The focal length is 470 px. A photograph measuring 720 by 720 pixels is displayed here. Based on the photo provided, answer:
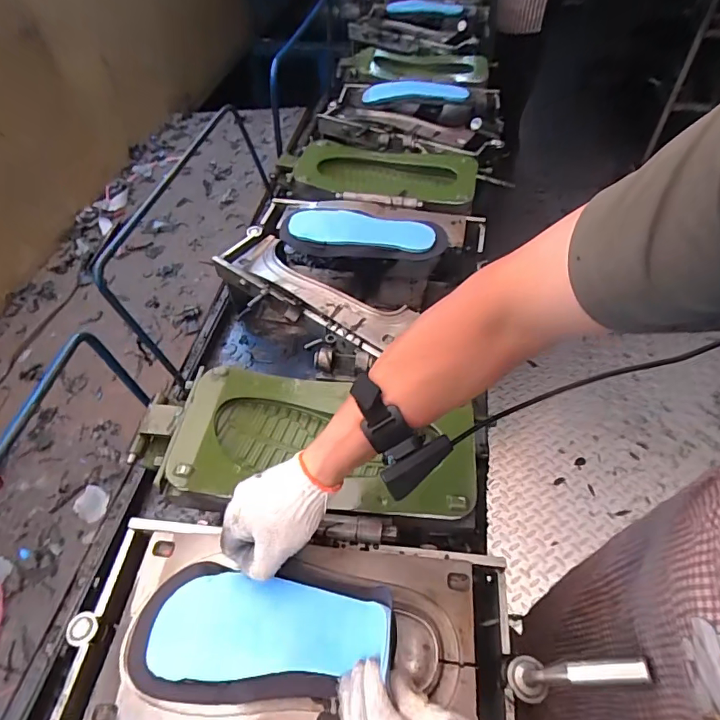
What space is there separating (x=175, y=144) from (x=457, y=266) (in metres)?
0.975

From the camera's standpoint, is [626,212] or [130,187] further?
[130,187]

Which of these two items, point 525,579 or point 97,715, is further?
point 525,579

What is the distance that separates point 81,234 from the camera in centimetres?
116.5

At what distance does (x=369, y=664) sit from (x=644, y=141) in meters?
2.742

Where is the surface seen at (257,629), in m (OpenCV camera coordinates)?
(-0.089, 0.233, 0.408)

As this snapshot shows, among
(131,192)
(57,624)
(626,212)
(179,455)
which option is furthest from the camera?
(131,192)

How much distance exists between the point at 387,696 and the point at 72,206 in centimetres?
133.0

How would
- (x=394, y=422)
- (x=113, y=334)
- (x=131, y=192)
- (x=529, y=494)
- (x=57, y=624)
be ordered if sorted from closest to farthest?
(x=394, y=422) → (x=57, y=624) → (x=113, y=334) → (x=131, y=192) → (x=529, y=494)

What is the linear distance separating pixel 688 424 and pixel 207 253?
59.89 inches

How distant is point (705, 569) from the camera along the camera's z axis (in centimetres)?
28.6

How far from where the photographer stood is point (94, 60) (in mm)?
1234

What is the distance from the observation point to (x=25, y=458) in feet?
2.577

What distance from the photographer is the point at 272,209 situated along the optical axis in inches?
36.33

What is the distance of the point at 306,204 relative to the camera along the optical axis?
87.5 cm

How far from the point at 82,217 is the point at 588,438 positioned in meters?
1.575

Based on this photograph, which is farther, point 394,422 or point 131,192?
point 131,192

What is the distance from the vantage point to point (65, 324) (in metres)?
0.959

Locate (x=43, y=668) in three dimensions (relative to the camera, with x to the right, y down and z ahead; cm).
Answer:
(-36.1, 35.2, 53.9)

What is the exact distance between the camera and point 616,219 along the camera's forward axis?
27.6 cm

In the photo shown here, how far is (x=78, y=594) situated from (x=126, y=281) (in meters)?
0.663

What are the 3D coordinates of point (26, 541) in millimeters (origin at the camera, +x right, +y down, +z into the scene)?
(-502, 273, 710)

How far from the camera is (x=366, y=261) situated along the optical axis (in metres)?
0.794
